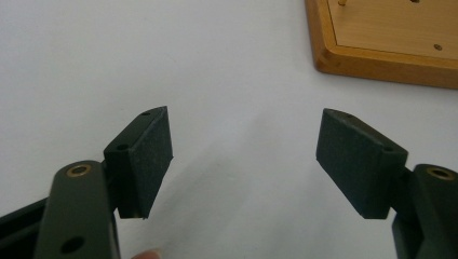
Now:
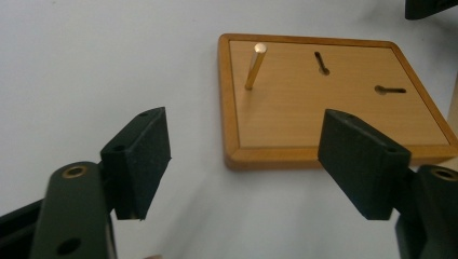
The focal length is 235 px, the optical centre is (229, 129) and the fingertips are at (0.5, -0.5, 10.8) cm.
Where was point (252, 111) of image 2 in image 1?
[346, 21]
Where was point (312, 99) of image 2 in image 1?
[403, 19]
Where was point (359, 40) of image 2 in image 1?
out of view
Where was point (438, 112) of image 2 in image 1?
out of view
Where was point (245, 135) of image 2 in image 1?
[341, 37]
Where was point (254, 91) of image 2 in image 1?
[347, 7]
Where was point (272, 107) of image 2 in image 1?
[364, 21]
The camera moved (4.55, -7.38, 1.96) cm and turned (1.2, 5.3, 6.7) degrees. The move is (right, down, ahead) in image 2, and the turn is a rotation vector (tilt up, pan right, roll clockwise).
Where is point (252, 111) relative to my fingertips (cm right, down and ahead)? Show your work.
Same point in image 1: (346, 21)
Lens distortion: small
Without the rotation = (346, 21) rotated by (-1.2, -5.3, -6.7) degrees = (307, 20)
Shift in y = 20 − 111 = -91 px
Pixels from centre = 20 − 129 = -109 px
Depth = (focal length × move down − pixels from centre × move ahead) / shift = (235 × (-7.38) − (-109) × 1.96) / (-91) = (-1734.3 − (-213.64)) / (-91) = -1520.66 / (-91) = 16.7 cm
Right of the camera = (x − centre x) × depth / focal length = (252 − 229) × 16.7 / 235 = 1.6 cm
Down from the camera = (y − centre y) × depth / focal length = (111 − 129) × 16.7 / 235 = -1.3 cm
From the fingertips = (right, down, depth) − fingertips = (1.6, -1.3, 16.7) − (0.5, -0.5, 10.8) = (1.1, -0.8, 5.9) cm
Between the fingers? no
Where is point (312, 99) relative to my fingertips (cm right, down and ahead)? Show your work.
Same point in image 1: (403, 19)
Lens distortion: small
Without the rotation = (403, 19) rotated by (-1.2, -5.3, -6.7) degrees = (358, 14)
Shift in y = 14 − 99 = -85 px
Pixels from centre = 14 − 129 = -115 px
Depth = (focal length × move down − pixels from centre × move ahead) / shift = (235 × (-7.38) − (-115) × 1.96) / (-85) = (-1734.3 − (-225.4)) / (-85) = -1508.9 / (-85) = 17.8 cm
Right of the camera = (x − centre x) × depth / focal length = (312 − 229) × 17.8 / 235 = 6.3 cm
Down from the camera = (y − centre y) × depth / focal length = (99 − 129) × 17.8 / 235 = -2.3 cm
From the fingertips = (right, down, depth) − fingertips = (6.3, -2.3, 17.8) − (0.5, -0.5, 10.8) = (5.8, -1.8, 7.0) cm
Between the fingers? no
